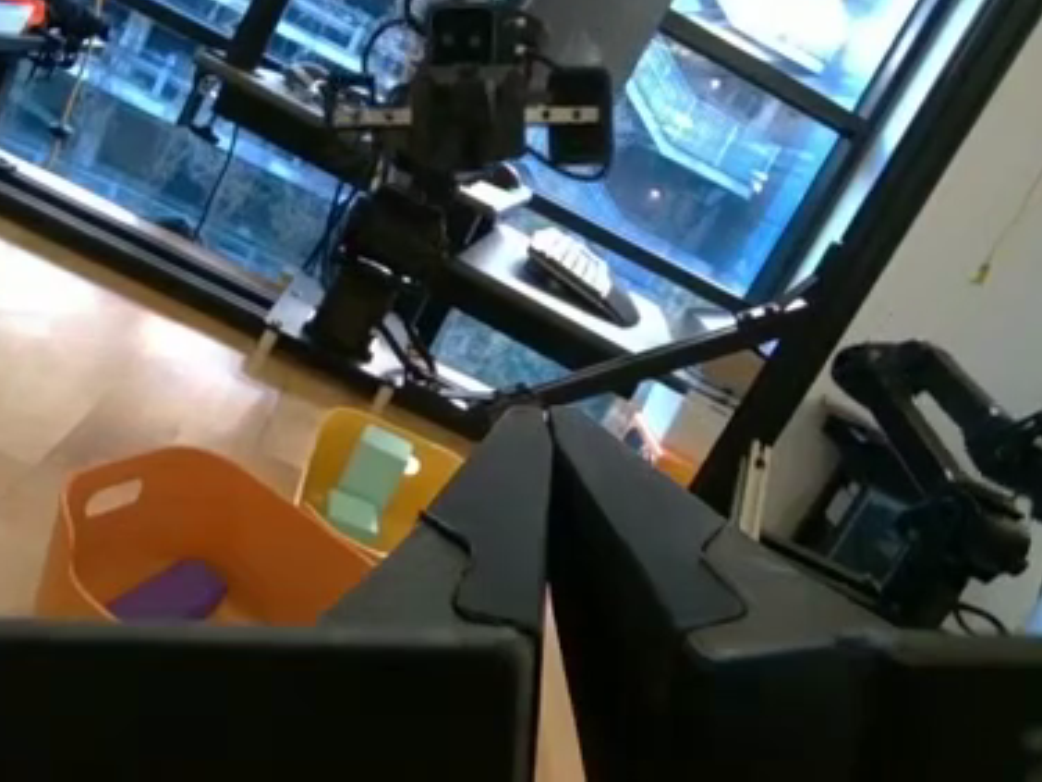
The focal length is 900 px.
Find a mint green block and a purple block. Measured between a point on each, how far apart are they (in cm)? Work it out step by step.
Mint green block: at (378, 464), depth ~ 50.8 cm
Purple block: at (181, 592), depth ~ 41.0 cm
Gap across the image ~ 9.1 cm
Depth gap = 50.8 - 41.0 = 9.8 cm
Distance = sqrt(gap across the image**2 + depth gap**2) = sqrt(9.1**2 + 9.8**2) = 13.4 cm
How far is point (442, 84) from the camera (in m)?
0.629
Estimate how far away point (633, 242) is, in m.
3.668
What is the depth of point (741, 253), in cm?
368.6
